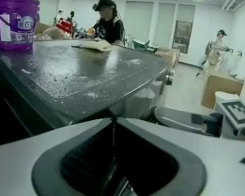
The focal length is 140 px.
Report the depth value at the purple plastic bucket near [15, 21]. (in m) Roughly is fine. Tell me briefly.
Roughly 0.3 metres.
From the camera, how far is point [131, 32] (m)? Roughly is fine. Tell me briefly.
Around 4.6 metres.
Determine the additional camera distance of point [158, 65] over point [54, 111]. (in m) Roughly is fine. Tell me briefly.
Close to 0.3 metres.
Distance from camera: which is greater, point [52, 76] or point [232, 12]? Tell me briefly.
Point [232, 12] is the farther one.
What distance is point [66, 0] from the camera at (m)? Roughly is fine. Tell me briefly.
It's roughly 4.3 metres from the lens.
